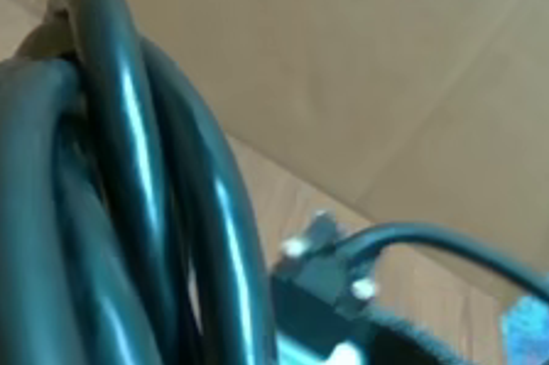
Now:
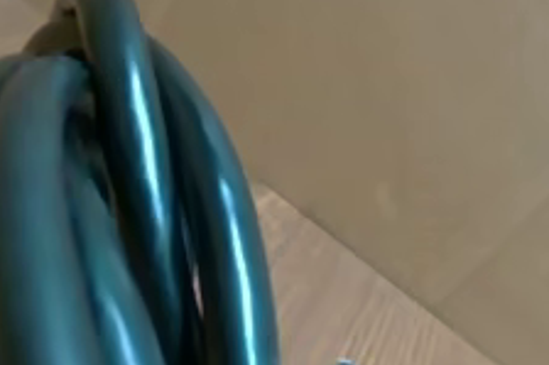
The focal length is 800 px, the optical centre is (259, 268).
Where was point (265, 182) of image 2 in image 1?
hidden
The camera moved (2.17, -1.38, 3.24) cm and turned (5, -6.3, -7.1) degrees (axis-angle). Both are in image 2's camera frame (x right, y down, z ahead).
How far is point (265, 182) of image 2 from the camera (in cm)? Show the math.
Match in image 1: hidden, so can't triangulate
Depth ≈ 78.1 cm
